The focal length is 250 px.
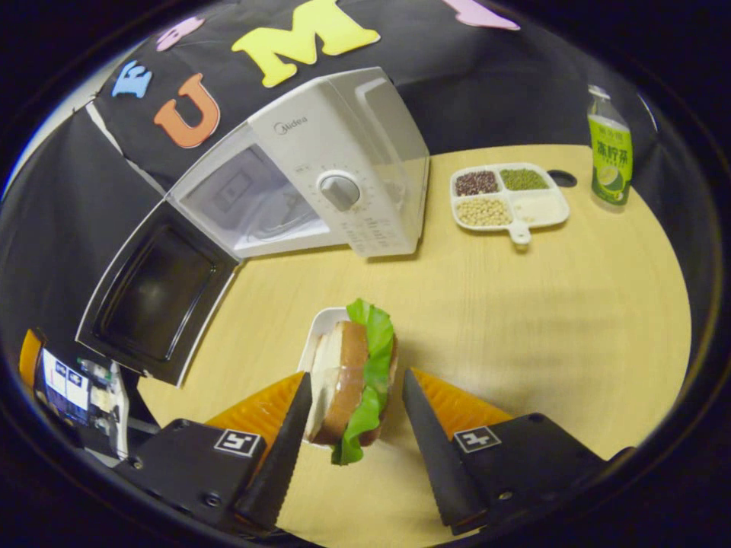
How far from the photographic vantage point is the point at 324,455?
0.185 m

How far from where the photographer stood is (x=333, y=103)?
0.149 metres

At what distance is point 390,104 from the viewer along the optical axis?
25.0 cm

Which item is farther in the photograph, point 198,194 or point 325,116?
point 198,194

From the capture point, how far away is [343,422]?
0.104 m

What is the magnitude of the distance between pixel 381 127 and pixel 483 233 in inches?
7.83

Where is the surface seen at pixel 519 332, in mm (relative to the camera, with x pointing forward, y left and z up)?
(202, -155, -64)

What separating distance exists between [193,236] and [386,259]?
371 mm

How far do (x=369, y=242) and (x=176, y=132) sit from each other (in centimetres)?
87.6

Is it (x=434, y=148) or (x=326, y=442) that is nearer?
(x=326, y=442)

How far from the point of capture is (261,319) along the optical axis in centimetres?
36.0

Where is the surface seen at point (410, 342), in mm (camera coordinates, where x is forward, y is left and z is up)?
(246, -48, -82)

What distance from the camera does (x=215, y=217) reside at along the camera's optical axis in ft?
1.353

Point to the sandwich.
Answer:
(355, 372)

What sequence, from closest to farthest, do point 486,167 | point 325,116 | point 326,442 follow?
point 326,442 → point 325,116 → point 486,167

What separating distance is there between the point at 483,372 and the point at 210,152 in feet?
1.364

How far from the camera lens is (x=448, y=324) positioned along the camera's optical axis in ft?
0.792

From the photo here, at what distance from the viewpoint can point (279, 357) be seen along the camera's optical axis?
0.974 feet
